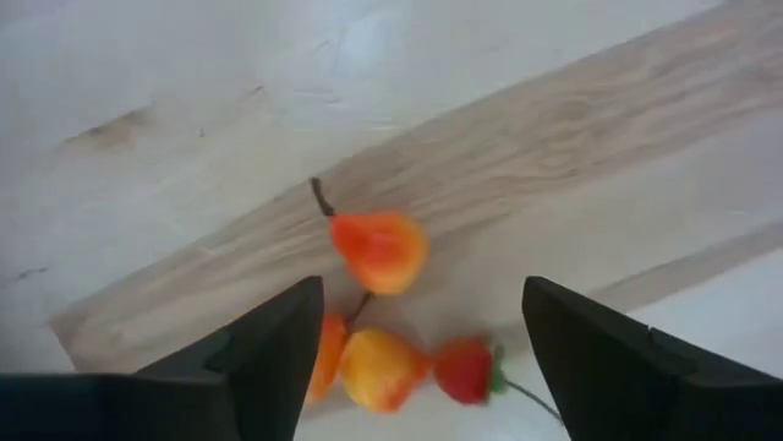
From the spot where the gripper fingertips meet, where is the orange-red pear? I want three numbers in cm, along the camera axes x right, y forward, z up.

(-1.5, 2.8, 1.1)

